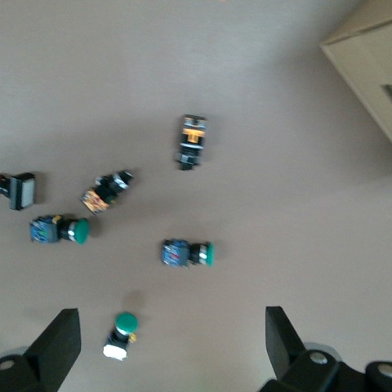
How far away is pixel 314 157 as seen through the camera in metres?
0.475

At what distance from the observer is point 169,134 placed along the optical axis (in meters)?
0.457

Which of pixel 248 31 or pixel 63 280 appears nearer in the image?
pixel 248 31

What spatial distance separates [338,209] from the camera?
1.647 ft

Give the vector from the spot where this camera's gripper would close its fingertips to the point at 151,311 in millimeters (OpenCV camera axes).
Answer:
(-66, 141, 385)

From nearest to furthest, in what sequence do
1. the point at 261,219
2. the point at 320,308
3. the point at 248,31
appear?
the point at 248,31 → the point at 261,219 → the point at 320,308

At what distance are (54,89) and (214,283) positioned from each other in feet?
1.270

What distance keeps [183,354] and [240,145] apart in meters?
0.396

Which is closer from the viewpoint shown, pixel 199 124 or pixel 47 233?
pixel 199 124

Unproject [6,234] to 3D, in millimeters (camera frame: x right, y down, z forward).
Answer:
(-301, 61, 495)

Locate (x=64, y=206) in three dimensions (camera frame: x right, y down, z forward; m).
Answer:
(-0.203, 0.016, 0.484)

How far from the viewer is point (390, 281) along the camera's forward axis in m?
0.547

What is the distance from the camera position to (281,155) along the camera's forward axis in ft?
1.549

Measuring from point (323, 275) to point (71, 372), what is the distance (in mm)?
495

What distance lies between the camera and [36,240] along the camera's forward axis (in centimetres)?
47.2

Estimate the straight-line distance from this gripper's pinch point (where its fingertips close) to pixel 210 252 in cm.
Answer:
33.2

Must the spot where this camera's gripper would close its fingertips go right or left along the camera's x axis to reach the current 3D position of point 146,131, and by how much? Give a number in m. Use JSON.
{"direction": "left", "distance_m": 0.059}

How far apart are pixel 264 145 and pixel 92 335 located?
1.448ft

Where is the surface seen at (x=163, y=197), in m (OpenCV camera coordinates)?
(-0.050, 0.002, 0.485)

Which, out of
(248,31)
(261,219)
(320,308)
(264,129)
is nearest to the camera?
(248,31)

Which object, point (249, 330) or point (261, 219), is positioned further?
point (249, 330)

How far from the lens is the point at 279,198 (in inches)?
19.42

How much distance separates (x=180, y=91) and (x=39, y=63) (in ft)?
0.631

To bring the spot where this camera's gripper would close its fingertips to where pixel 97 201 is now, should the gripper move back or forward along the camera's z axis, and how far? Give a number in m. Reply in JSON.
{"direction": "forward", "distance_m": 0.293}

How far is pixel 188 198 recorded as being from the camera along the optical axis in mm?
487

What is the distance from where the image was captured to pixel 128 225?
0.498 m

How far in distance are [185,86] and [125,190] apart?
0.175 m
